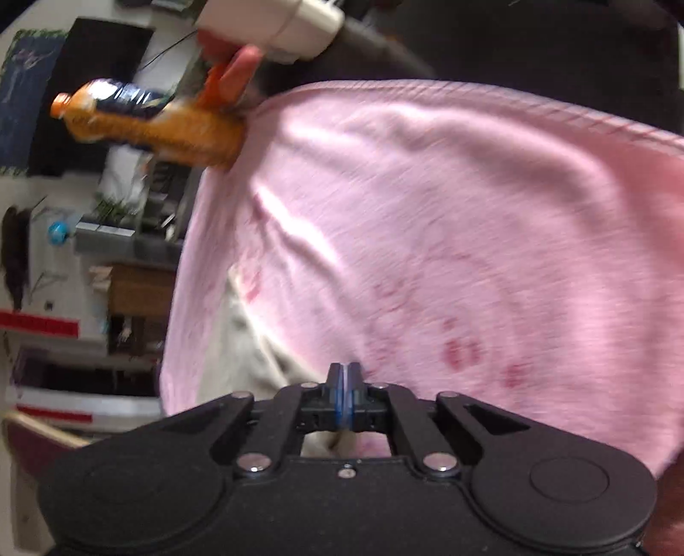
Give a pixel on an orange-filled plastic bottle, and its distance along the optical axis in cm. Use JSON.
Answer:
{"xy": [145, 120], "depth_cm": 30.7}

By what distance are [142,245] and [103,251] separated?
0.333m

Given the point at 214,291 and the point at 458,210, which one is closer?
the point at 458,210

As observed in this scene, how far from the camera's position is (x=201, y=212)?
1.717ft

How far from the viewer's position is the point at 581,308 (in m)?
0.092

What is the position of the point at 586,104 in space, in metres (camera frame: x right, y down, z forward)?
(0.101, -0.081, 0.088)

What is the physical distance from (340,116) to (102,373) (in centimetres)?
489.5

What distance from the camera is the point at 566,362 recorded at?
9.3 cm

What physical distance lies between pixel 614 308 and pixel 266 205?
29.5 centimetres

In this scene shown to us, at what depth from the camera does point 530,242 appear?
0.110 metres

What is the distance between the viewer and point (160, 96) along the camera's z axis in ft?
1.012

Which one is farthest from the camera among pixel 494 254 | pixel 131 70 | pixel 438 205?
pixel 131 70

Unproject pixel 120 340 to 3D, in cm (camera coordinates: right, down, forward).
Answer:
(-193.1, 38.0, 218.3)

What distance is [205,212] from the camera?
50.1 cm

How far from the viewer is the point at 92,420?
2.680m

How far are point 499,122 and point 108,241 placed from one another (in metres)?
2.576

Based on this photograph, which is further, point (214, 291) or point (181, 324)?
point (181, 324)

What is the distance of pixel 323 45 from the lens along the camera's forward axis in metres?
0.267
